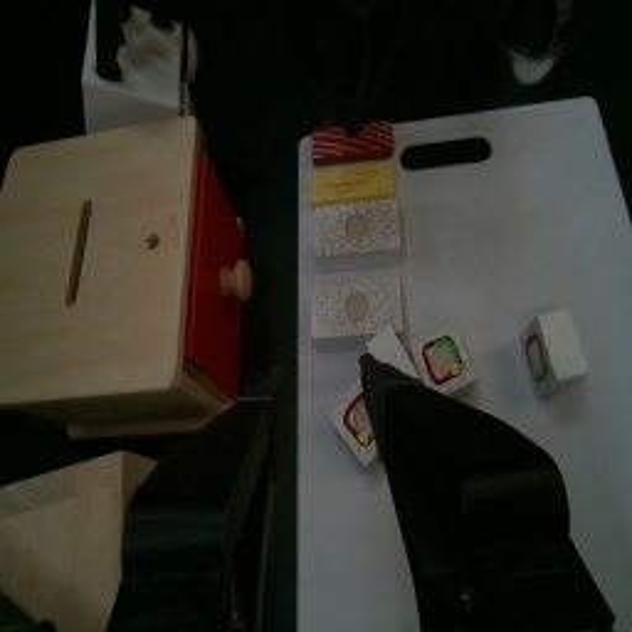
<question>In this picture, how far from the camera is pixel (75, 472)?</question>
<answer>19.0 centimeters.</answer>
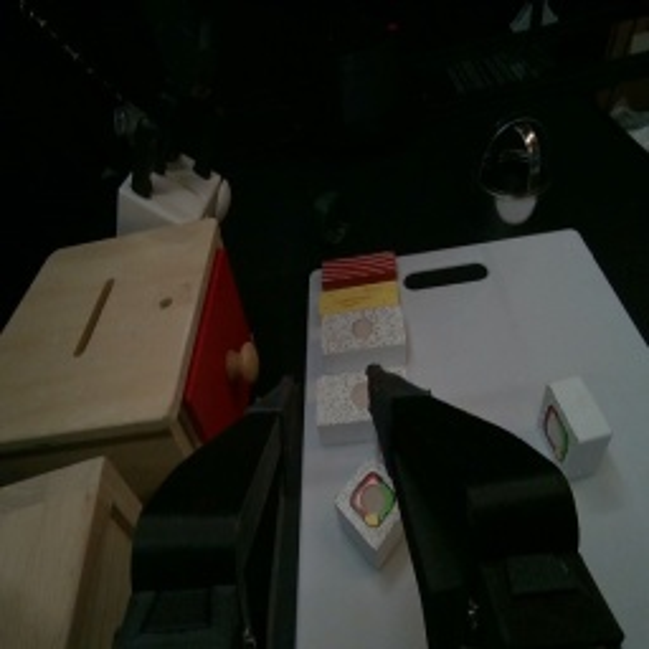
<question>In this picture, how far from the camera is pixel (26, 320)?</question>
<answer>28.6 centimeters.</answer>
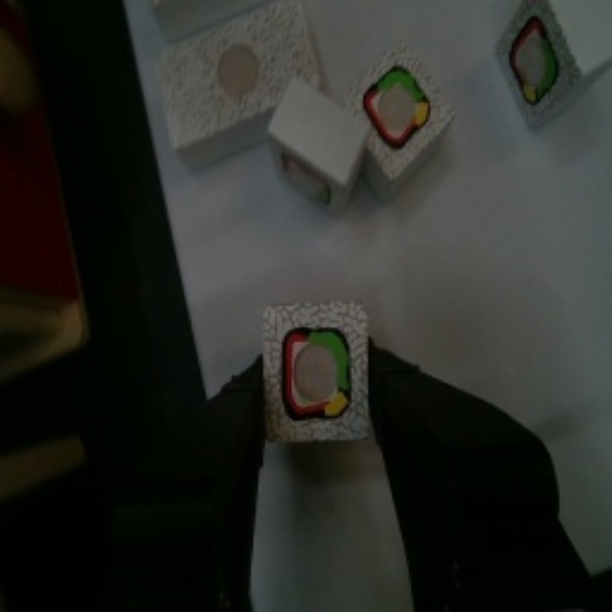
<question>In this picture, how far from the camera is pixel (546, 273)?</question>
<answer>18.1 centimeters.</answer>
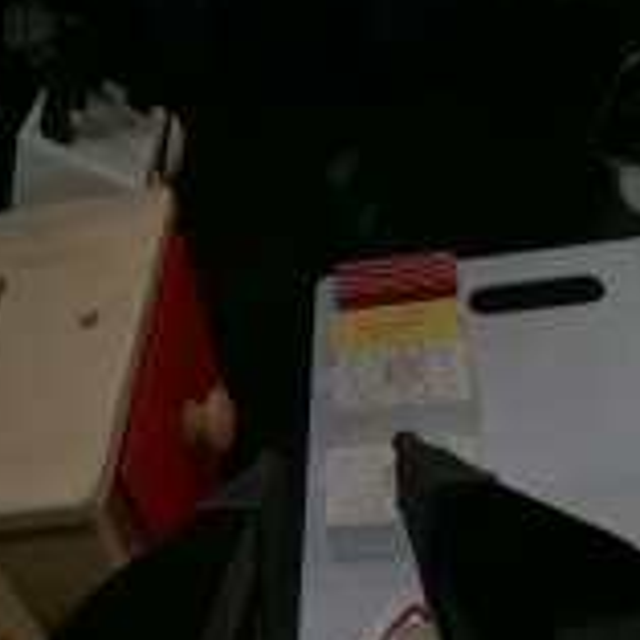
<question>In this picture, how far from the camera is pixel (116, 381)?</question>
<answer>24.7 centimeters.</answer>
